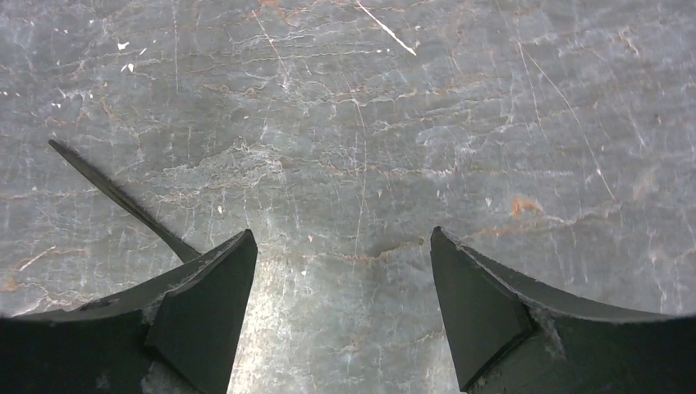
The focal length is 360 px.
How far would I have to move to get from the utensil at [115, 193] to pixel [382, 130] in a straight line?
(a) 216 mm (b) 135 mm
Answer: (a) 216 mm
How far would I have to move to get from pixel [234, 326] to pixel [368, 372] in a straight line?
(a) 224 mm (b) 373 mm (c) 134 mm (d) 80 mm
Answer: (c) 134 mm
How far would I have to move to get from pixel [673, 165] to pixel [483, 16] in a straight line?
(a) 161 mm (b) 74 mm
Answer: (a) 161 mm
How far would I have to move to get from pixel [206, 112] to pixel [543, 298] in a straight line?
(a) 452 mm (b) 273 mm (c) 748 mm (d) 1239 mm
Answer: (b) 273 mm
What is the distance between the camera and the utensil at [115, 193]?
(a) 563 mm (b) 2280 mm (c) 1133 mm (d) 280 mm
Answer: (d) 280 mm
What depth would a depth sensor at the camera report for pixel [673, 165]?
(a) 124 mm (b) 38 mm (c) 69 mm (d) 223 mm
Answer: (d) 223 mm
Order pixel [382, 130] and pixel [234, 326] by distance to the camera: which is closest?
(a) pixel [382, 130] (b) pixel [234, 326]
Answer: (b) pixel [234, 326]
